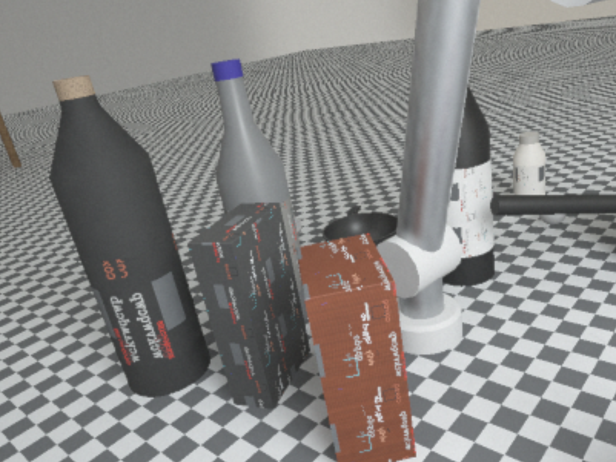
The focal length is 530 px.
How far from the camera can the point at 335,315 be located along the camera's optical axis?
0.354 m

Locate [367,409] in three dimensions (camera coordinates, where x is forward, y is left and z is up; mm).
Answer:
(384, -45, -133)

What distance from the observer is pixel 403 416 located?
390 millimetres

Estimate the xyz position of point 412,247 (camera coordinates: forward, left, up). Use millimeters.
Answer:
(487, -99, -16)

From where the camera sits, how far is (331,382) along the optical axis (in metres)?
0.373

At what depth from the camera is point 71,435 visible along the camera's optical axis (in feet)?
1.688

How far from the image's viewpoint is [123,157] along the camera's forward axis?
0.474 meters

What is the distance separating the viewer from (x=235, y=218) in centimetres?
48.3

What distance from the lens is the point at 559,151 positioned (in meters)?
1.073

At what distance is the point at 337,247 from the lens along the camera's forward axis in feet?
1.364

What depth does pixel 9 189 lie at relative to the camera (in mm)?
1633
